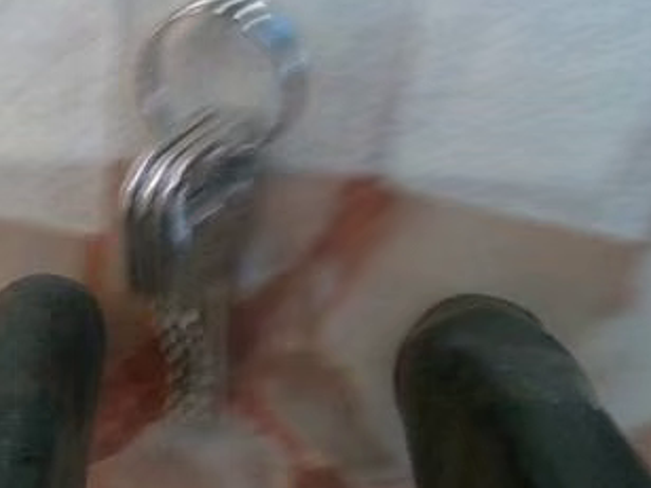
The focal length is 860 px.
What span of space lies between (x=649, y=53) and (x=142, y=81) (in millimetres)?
53

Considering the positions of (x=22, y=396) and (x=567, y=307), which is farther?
(x=567, y=307)

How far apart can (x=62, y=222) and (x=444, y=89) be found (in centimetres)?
4.7

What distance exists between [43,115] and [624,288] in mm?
73

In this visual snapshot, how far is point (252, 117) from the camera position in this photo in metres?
0.096

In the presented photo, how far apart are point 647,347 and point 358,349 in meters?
0.037

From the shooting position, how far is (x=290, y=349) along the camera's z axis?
11.2cm

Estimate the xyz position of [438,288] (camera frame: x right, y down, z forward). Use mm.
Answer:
(14, 6, 109)

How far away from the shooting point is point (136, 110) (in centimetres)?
9.5

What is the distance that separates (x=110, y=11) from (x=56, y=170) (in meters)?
0.020

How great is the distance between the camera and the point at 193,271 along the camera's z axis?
104mm

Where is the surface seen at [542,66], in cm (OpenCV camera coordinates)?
(2.2, -1.9, 9.6)

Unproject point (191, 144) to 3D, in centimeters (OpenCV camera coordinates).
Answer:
(-1.5, -1.1, 9.6)

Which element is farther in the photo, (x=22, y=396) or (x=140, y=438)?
(x=140, y=438)

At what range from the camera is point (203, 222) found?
0.100 meters

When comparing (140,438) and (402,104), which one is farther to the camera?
(140,438)

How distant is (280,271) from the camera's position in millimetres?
106

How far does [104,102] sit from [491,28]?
42 millimetres

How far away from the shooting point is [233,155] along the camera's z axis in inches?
3.84

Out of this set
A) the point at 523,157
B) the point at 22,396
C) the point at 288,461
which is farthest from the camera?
the point at 288,461

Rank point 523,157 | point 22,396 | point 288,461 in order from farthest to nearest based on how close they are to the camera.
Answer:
point 288,461, point 523,157, point 22,396

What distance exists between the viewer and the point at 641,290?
111mm

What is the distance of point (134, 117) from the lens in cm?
9.5
